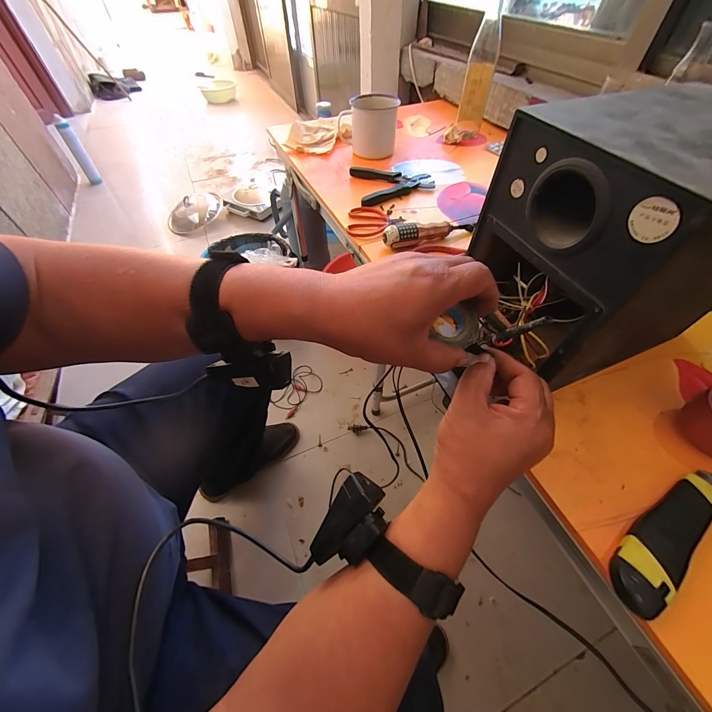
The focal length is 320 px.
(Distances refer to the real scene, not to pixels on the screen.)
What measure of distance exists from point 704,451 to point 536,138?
1.103ft

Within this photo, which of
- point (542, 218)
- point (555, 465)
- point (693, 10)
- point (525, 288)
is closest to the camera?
point (542, 218)

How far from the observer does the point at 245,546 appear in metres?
0.775

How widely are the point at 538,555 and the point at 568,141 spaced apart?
792 mm

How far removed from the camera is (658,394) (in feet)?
1.163

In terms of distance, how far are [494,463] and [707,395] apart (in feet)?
0.851

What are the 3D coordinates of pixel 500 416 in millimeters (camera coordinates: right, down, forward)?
(109, 46, 239)

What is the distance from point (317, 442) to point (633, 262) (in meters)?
0.791

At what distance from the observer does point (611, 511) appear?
0.285 m

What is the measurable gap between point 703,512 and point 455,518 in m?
0.232

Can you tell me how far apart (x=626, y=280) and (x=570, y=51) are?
0.760 metres

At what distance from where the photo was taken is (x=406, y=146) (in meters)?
0.761

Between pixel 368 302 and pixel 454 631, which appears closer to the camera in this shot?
pixel 368 302

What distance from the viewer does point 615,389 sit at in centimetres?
36.0

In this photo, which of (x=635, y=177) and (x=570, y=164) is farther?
(x=570, y=164)

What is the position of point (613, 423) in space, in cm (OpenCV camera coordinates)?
(27.3, 7.2, 33.7)

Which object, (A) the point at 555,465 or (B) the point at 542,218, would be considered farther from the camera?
(A) the point at 555,465

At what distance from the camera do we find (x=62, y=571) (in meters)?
0.188

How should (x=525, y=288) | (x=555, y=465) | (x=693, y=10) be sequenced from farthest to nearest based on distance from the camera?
(x=693, y=10) > (x=525, y=288) > (x=555, y=465)

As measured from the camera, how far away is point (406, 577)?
21.7cm

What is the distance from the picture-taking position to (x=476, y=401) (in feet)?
0.809

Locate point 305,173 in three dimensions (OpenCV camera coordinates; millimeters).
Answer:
(-109, -395, 689)

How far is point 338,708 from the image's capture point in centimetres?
18.1
